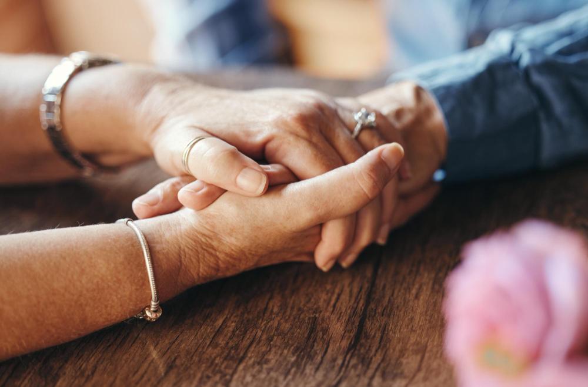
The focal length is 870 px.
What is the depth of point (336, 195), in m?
0.424
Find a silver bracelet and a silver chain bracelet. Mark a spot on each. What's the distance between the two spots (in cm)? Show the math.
Silver bracelet: at (55, 106), depth: about 51.8 cm
Silver chain bracelet: at (154, 303), depth: about 41.4 cm
Gap across the image: about 12.9 cm
Depth gap = 51.8 - 41.4 = 10.4 cm
Distance = sqrt(gap across the image^2 + depth gap^2) = sqrt(12.9^2 + 10.4^2) = 16.6 cm
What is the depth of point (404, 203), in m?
0.487
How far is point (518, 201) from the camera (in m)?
0.495
